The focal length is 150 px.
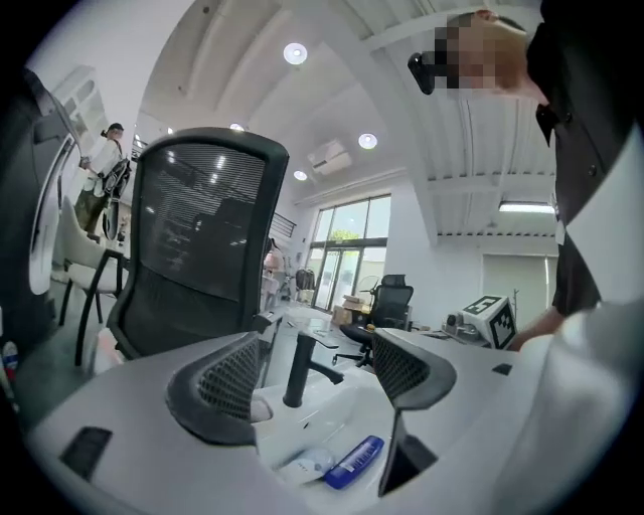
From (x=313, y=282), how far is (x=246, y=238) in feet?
16.278

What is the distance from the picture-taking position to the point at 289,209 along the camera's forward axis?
6.507m

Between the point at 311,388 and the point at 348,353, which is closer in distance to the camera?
the point at 311,388

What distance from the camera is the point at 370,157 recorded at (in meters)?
4.002

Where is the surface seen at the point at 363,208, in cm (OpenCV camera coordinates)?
(161.6, -173.0, 502.6)

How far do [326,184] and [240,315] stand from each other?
238.85 inches

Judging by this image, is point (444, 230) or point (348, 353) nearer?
point (348, 353)

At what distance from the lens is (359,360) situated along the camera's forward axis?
130.4 centimetres

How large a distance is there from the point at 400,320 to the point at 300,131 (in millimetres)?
5267

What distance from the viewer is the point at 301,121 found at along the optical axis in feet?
11.355

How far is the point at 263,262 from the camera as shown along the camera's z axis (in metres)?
0.286

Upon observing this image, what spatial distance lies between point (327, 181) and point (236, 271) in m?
6.116

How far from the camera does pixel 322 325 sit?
130.75 inches

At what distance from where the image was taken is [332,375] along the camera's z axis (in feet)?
0.794

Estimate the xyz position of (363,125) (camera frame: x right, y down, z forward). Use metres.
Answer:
(1.204, -3.460, 3.105)

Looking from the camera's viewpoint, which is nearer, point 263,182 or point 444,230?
point 263,182

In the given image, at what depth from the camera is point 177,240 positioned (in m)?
0.262
